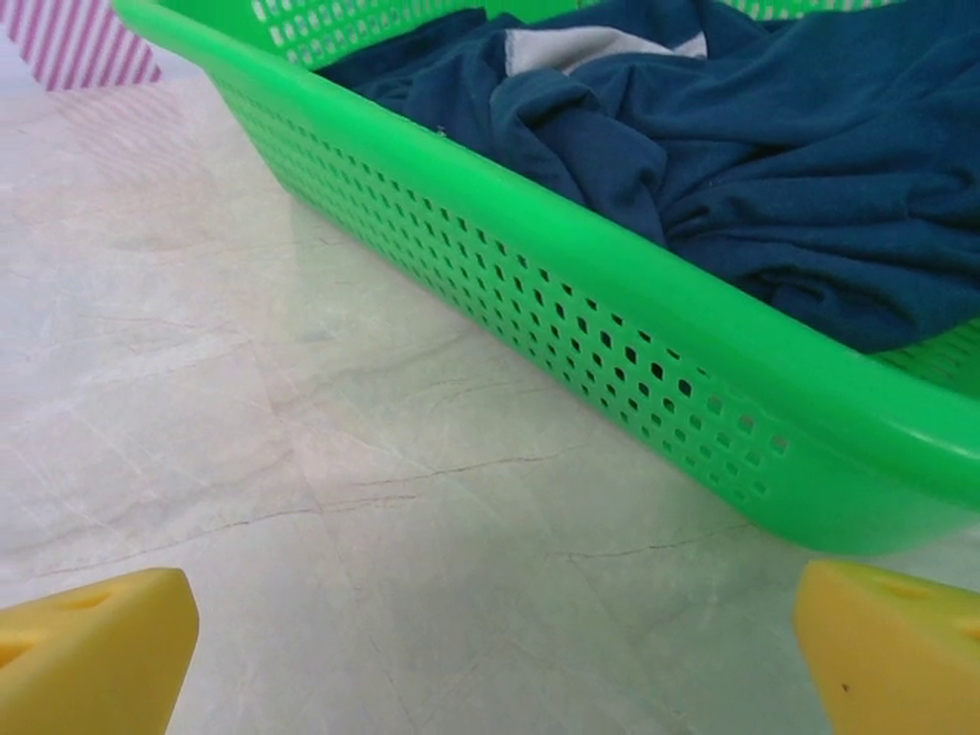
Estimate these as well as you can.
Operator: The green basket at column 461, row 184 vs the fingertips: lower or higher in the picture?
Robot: Higher.
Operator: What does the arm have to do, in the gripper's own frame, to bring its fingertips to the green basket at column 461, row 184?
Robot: Left: 0.6 cm, up: 5.2 cm, forward: 6.0 cm.
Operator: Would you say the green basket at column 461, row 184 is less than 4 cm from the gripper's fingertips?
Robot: No.
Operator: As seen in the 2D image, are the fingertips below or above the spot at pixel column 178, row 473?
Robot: Below.
